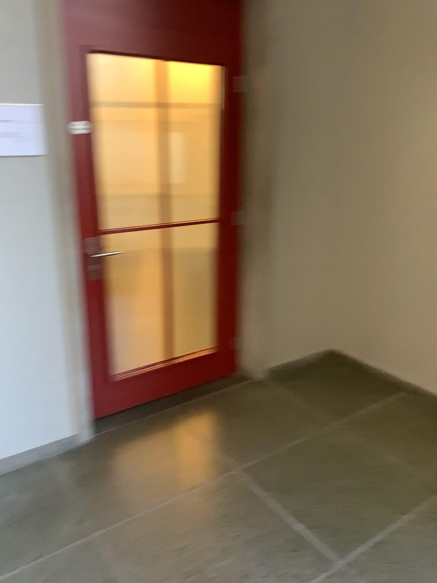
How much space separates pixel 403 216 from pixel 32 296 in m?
2.15

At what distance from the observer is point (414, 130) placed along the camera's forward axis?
277 cm

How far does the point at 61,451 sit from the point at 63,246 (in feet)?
3.52

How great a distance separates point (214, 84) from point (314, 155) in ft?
2.81

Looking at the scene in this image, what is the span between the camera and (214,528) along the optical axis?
2055mm

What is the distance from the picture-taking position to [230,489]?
2.29m

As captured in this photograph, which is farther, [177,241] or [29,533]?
[177,241]

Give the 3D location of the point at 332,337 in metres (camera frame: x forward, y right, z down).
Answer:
(3.57, 0.85, 0.38)

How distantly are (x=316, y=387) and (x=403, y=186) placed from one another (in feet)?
4.56

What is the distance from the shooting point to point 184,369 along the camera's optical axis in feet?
10.4

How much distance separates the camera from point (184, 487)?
7.52ft

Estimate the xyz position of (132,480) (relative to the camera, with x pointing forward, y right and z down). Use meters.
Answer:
(2.33, -0.41, 0.94)

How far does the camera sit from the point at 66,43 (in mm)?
2268

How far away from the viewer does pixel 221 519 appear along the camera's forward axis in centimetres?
210

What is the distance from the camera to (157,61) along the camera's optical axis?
8.41 ft

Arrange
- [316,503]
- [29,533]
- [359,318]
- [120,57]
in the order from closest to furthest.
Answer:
[29,533] → [316,503] → [120,57] → [359,318]

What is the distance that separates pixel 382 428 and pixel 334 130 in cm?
190

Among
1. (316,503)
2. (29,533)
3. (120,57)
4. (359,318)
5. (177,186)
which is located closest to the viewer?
(29,533)

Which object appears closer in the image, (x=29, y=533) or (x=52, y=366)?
(x=29, y=533)

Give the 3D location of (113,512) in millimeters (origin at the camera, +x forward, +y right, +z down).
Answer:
(2133, -457, 1001)

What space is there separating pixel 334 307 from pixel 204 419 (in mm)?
1286

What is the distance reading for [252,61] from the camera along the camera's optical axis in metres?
2.76
